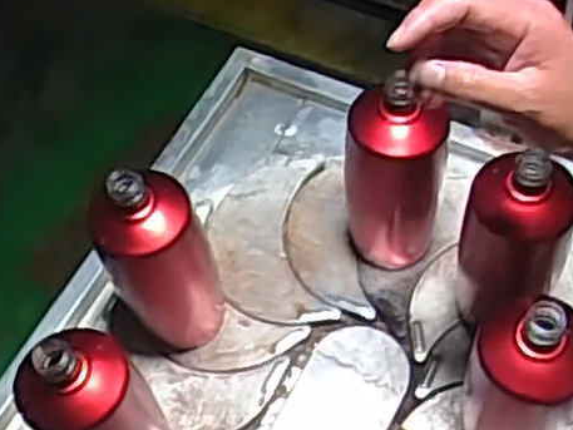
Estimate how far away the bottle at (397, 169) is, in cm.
78.3
